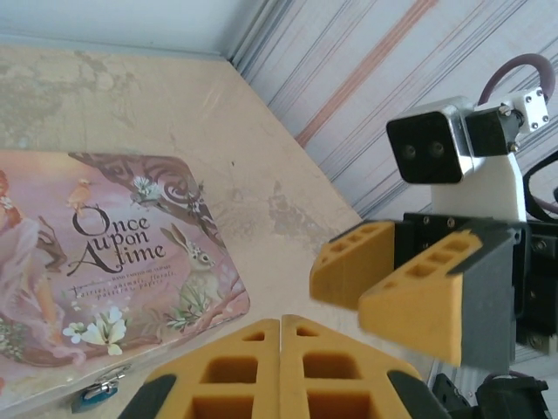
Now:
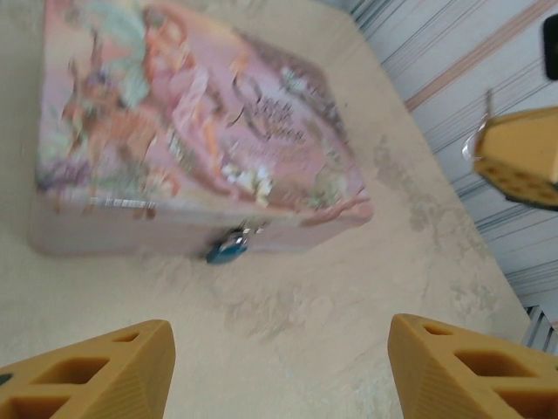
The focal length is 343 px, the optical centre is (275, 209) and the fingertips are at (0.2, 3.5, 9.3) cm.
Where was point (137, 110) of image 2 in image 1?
out of view
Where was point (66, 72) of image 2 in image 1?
out of view
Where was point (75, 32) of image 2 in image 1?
out of view
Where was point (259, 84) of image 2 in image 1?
[105, 209]
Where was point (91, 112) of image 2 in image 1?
out of view
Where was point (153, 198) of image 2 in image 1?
out of view
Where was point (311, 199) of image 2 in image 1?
[176, 320]
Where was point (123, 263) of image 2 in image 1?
out of view
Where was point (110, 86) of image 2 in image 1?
out of view
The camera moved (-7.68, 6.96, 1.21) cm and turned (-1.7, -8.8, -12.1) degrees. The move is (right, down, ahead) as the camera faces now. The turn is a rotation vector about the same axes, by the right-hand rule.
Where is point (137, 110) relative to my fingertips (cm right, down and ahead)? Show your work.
Match in image 1: out of view, so can't triangulate
Estimated depth ≈ 19.8 cm
Right of the camera ≈ -8.1 cm
Down from the camera ≈ -5.8 cm
Offset = (right, down, depth) - fingertips = (-8.1, -5.8, 19.8) - (0.2, 3.5, 9.3) = (-8.3, -9.3, 10.5) cm
Between the fingers? no
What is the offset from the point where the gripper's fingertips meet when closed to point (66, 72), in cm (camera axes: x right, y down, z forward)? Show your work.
Match in image 1: out of view, so can't triangulate
Estimated depth ≈ 18.1 cm
Right of the camera ≈ -11.2 cm
Down from the camera ≈ -7.3 cm
Offset = (right, down, depth) - fingertips = (-11.2, -7.3, 18.1) - (0.2, 3.5, 9.3) = (-11.4, -10.8, 8.8) cm
Between the fingers? no
